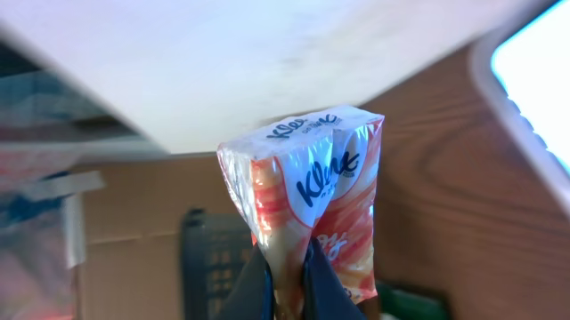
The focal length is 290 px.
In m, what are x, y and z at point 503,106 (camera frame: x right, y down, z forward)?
(0.169, -0.040, 0.218)

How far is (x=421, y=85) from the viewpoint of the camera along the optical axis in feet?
1.00

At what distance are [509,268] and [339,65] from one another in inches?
8.81

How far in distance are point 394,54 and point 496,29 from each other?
0.251 ft

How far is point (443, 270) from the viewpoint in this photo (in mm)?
291

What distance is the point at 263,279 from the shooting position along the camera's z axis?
6.7cm

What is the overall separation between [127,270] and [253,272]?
2.864 feet

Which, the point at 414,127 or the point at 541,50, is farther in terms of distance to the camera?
the point at 414,127

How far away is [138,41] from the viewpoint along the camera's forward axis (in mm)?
219

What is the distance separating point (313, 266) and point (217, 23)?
18.6 centimetres

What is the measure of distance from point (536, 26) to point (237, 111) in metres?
0.37

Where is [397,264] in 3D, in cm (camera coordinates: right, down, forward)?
(14.7, 13.5, 36.6)

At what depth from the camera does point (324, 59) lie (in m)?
0.27

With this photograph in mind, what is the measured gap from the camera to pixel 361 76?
0.32 m

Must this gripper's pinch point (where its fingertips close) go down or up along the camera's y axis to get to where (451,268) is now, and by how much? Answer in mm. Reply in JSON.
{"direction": "down", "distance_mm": 73}

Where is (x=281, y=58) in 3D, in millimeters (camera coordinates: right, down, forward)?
(-1, -92, 264)

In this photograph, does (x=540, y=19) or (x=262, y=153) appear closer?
(x=262, y=153)

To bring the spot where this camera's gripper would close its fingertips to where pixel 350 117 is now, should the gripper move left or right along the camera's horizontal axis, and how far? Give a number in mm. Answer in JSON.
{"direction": "right", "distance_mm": 23}

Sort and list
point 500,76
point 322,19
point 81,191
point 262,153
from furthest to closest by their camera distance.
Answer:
point 81,191, point 322,19, point 500,76, point 262,153

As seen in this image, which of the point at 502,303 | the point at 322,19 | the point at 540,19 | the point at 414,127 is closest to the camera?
the point at 540,19

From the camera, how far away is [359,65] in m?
0.29

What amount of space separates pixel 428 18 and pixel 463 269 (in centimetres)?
22.3

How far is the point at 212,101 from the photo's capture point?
0.39 meters

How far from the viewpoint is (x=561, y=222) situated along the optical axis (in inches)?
7.37

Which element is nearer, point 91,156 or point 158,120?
point 158,120

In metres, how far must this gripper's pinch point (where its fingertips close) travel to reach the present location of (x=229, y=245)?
0.36

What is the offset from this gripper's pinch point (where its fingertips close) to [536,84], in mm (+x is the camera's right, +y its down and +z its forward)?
(110, -67, 29)
